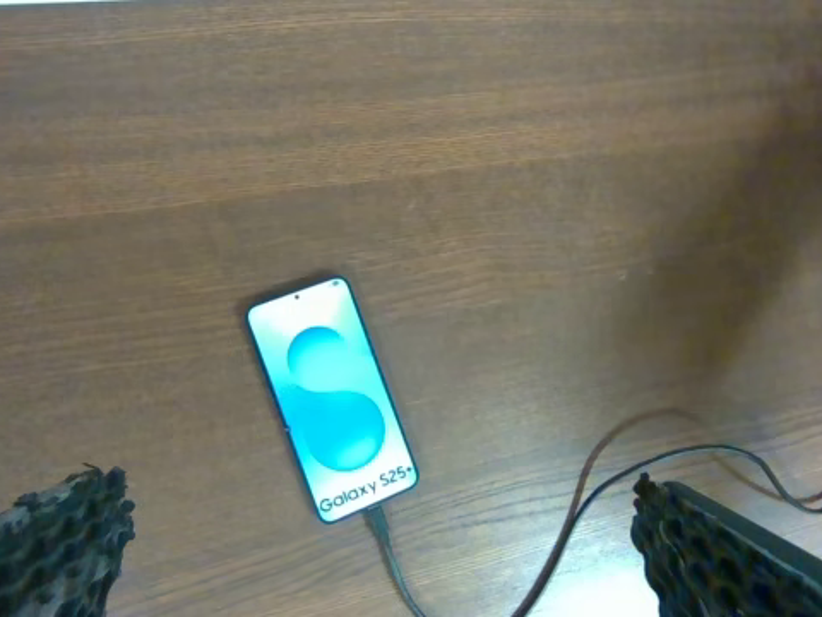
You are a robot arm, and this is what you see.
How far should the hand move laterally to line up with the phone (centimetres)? Left: 4.6 centimetres.
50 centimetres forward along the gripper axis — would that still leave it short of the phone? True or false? False.
